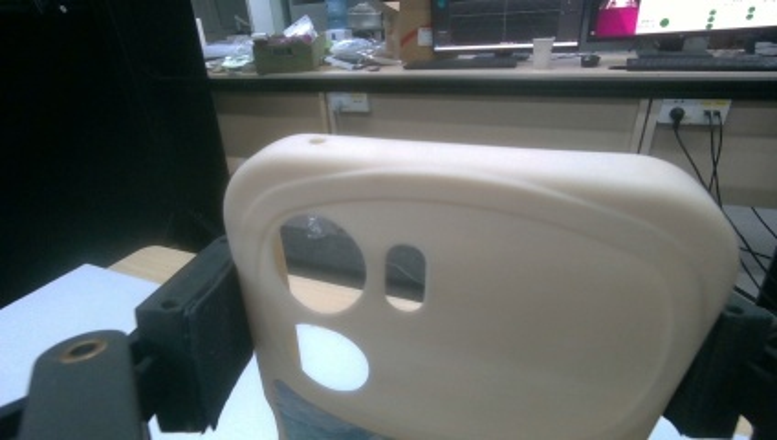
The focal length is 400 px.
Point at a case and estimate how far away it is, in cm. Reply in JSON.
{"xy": [512, 303], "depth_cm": 6.6}
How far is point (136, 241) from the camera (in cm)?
146.6
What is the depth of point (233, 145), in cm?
203.9
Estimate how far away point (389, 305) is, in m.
0.072
